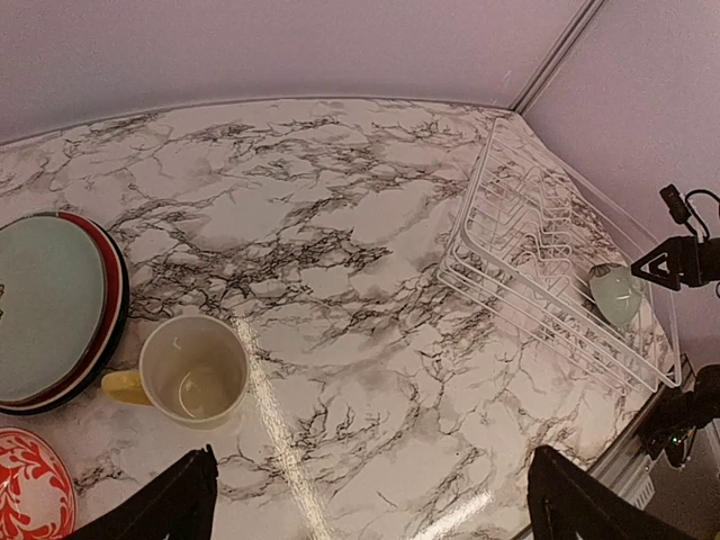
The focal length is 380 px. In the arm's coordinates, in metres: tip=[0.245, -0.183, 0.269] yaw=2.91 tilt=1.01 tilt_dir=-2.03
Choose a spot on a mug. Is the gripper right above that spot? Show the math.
Mug: pixel (194, 369)
Going straight down, the gripper lands at: (275, 478)
Error right in the picture ≈ -0.086 m
Error up in the picture ≈ 0.093 m
Picture right, in the arm's axes = (cos(yaw), sin(yaw)) = (cos(2.91), sin(2.91)) = (-0.973, 0.230)
Picture up, in the arm's axes = (-sin(yaw), cos(yaw)) = (-0.230, -0.973)
Move = error right × picture right + error up × picture up = -0.086 × (-0.973, 0.230) + 0.093 × (-0.230, -0.973) = (0.062, -0.110) m
Goal = tip + move = (0.245, -0.183) + (0.062, -0.110) = (0.307, -0.293) m
Distance to move = √(0.062² + (-0.110)²) = 0.126 m
Lined up (within 0.02 m)? 0.126 ≥ 0.02, so no
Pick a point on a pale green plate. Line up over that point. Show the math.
Pale green plate: pixel (52, 304)
Going straight down, the gripper lands at: (275, 478)
Error right in the picture ≈ -0.240 m
Error up in the picture ≈ 0.122 m
Picture right, in the arm's axes = (cos(yaw), sin(yaw)) = (cos(2.91), sin(2.91)) = (-0.973, 0.230)
Picture up, in the arm's axes = (-sin(yaw), cos(yaw)) = (-0.230, -0.973)
Move = error right × picture right + error up × picture up = -0.240 × (-0.973, 0.230) + 0.122 × (-0.230, -0.973) = (0.205, -0.174) m
Goal = tip + move = (0.245, -0.183) + (0.205, -0.174) = (0.450, -0.357) m
Distance to move = √(0.205² + (-0.174)²) = 0.269 m
Lined up already (within 0.02 m)? 0.269 ≥ 0.02, so no
